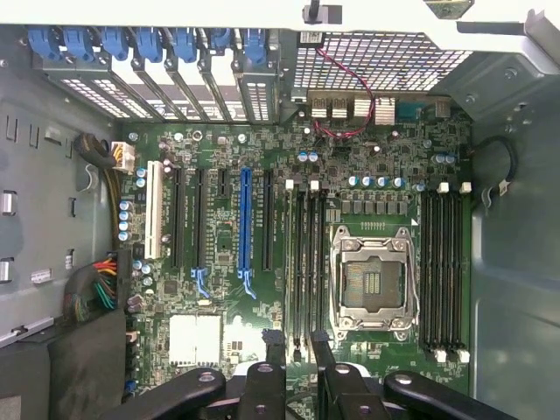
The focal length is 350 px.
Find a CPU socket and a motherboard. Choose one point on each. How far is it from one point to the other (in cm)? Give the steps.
CPU socket: at (374, 297), depth ≈ 31.5 cm
Motherboard: at (289, 229), depth ≈ 31.8 cm
Offset across the image ≈ 10.0 cm
Depth offset = 31.8 − 31.5 = 0.3 cm
Distance = √(offset across the image² + depth offset²) = √(10.0² + 0.3²) = 10.0 cm
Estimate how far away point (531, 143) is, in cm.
24.8
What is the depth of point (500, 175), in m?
0.282
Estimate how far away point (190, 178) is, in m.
0.321
